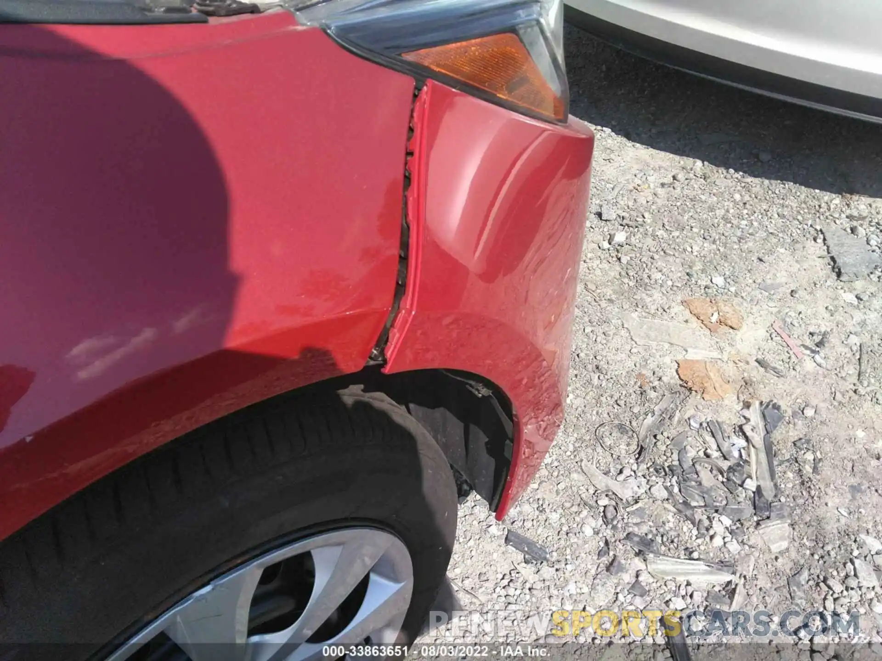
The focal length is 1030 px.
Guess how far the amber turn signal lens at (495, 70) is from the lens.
Roughly 105.6 centimetres from the viewpoint.
